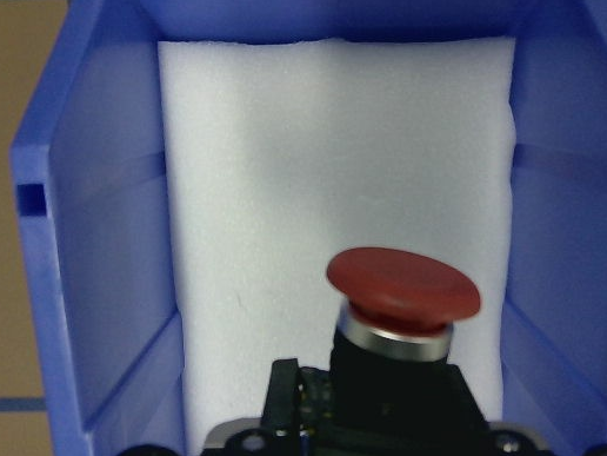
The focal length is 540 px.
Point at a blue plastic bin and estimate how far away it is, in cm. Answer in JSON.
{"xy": [125, 363], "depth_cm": 22.5}
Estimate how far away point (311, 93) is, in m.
0.25
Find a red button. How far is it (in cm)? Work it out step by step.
Position in the image: (400, 290)
Edges: (327, 273), (478, 310)
Apparent span = sqrt((478 - 327)**2 + (310 - 273)**2) = 155 px
Physical span ~ 4.2 cm
Distance = focal length * physical span / apparent span = 540 * 4.2 / 155 = 14.6 cm
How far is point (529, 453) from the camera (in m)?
0.11
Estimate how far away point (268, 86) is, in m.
0.25
